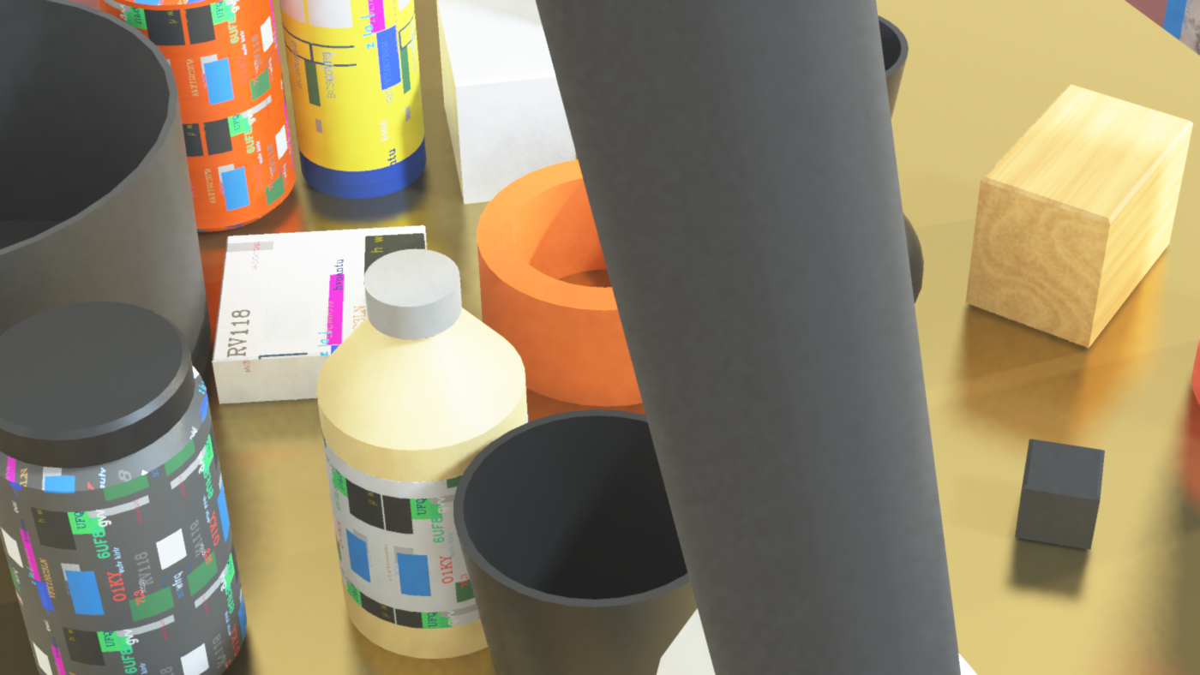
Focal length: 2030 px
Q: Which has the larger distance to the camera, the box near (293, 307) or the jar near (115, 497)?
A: the box
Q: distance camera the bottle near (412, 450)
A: 637 millimetres
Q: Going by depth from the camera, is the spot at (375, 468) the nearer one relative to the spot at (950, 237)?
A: yes
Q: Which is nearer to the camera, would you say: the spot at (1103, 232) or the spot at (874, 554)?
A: the spot at (874, 554)
